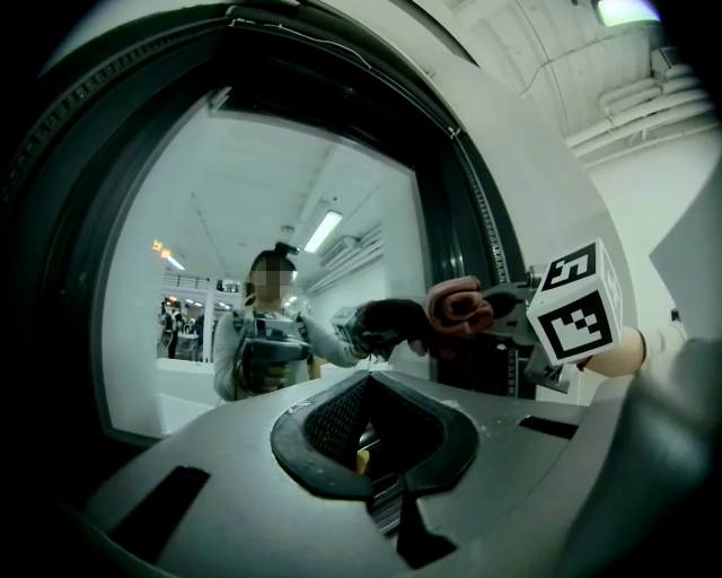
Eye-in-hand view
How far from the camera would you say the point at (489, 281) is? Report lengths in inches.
~12.3 inches
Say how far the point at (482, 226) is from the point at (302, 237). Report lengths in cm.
~281.7 centimetres
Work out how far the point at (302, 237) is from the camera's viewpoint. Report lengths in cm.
~273.5 centimetres
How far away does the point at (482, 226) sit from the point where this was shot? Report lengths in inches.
~13.2 inches
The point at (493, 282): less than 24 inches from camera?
yes
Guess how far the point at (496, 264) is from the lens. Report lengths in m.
~0.308 metres
